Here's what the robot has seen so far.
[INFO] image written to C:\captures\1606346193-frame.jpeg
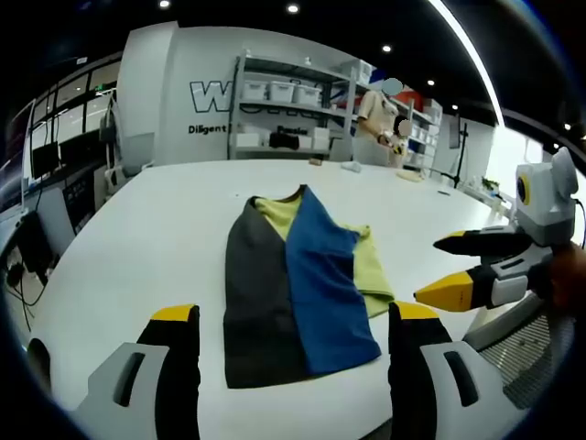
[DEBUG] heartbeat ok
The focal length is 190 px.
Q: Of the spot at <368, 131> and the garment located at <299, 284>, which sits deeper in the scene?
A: The spot at <368, 131>.
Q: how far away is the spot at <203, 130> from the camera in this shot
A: 2.16 metres.
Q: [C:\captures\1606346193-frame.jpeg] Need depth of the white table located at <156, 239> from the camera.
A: 0.31 metres.
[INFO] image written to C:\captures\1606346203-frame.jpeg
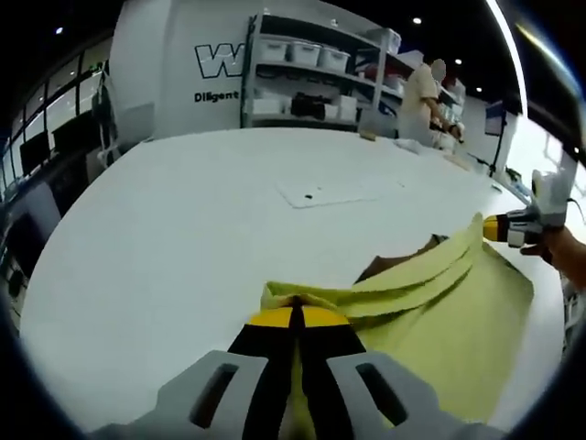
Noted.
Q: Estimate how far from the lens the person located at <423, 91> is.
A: 0.94 metres.
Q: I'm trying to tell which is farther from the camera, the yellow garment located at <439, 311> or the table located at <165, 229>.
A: The table.
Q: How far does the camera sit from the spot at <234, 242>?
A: 0.19 metres.
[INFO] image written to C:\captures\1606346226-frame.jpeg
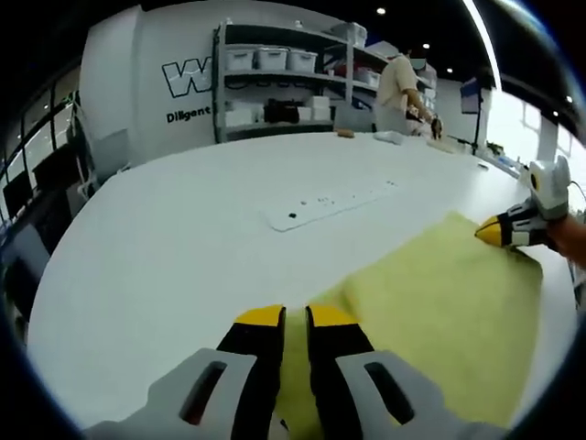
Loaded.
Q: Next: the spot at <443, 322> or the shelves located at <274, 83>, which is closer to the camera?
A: The spot at <443, 322>.
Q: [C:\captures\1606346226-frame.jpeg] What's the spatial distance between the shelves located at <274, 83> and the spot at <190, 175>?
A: 2.31 metres.
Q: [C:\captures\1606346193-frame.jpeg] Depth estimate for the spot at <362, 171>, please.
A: 1.14 metres.
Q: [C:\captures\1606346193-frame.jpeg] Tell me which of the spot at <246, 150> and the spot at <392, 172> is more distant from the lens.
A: The spot at <246, 150>.
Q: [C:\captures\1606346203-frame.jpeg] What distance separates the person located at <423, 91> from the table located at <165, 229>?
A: 1.60 metres.
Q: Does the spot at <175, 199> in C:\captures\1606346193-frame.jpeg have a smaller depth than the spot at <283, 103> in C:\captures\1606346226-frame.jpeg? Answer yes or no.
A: Yes.
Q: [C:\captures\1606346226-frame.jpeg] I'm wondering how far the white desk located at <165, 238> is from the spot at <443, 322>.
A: 0.30 metres.
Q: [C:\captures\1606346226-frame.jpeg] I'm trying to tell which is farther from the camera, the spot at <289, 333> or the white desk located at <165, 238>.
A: The white desk located at <165, 238>.
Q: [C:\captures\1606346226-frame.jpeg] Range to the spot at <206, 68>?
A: 1.52 metres.
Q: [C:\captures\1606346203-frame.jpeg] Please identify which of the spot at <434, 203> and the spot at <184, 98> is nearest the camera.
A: The spot at <434, 203>.
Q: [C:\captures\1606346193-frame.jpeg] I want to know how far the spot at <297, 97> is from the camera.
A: 1.96 metres.
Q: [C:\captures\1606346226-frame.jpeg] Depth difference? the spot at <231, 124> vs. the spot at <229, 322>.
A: 1.42 metres.
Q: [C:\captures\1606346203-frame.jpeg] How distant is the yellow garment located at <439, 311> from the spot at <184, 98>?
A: 2.49 metres.
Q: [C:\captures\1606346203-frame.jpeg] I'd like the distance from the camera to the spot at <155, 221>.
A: 0.20 metres.
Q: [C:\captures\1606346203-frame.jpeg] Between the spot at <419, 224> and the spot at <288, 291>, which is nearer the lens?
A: The spot at <288, 291>.
